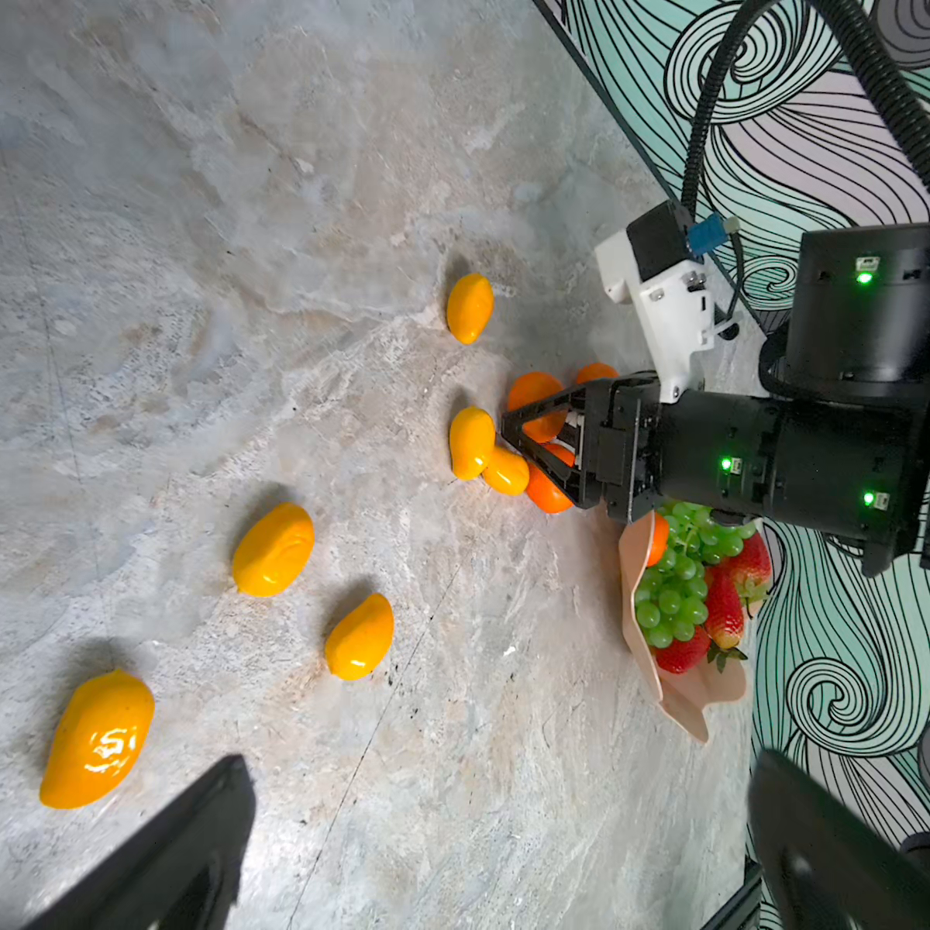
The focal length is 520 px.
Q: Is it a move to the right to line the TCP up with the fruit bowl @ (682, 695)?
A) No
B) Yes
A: B
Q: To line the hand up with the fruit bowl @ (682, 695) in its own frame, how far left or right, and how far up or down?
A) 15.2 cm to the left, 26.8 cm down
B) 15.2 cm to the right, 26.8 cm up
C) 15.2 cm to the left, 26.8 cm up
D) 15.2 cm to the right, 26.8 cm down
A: D
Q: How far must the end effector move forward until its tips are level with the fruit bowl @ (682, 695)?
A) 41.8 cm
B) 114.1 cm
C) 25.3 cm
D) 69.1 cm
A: C
